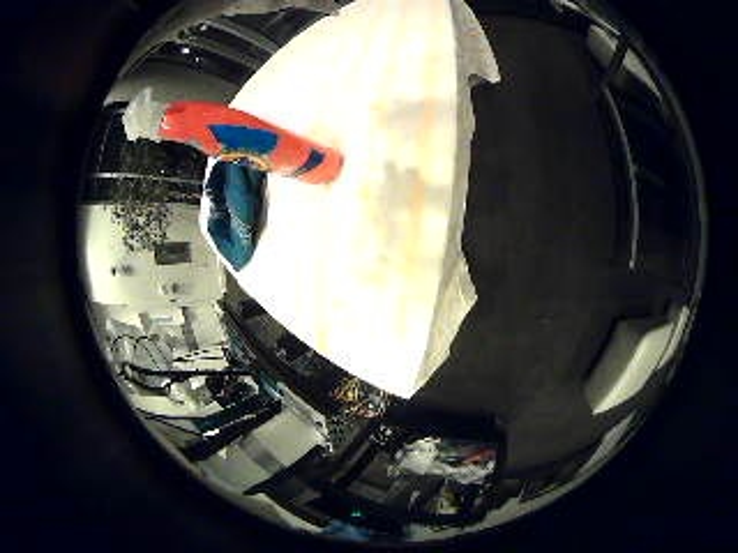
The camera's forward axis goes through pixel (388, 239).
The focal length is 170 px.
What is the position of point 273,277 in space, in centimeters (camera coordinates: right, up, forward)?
(-24.2, -10.0, 31.1)

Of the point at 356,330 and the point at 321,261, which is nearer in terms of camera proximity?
the point at 356,330

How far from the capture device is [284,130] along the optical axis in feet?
0.478

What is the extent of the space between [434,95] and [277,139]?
184mm

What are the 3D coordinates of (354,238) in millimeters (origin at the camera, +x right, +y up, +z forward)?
(-47, -12, 221)

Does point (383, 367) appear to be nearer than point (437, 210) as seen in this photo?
No

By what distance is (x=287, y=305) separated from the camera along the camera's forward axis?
0.292m

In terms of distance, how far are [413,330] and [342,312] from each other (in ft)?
0.348

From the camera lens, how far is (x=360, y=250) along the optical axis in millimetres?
216

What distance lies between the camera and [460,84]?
0.181 m

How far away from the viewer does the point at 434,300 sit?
0.580 feet

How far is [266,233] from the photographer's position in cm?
32.3

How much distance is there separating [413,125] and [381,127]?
44mm

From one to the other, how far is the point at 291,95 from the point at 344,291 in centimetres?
44.8

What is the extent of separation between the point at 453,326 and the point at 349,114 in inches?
18.37

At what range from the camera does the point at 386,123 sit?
0.670ft

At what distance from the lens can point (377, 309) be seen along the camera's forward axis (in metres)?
0.206

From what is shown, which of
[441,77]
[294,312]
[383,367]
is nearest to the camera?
[441,77]

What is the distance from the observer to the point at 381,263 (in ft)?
0.668

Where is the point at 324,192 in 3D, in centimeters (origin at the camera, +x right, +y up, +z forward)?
(-9.9, 5.4, 24.6)

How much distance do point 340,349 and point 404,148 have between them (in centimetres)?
30.0

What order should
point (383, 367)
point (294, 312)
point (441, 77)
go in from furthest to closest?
point (294, 312), point (383, 367), point (441, 77)

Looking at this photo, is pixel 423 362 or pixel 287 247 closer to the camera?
pixel 423 362
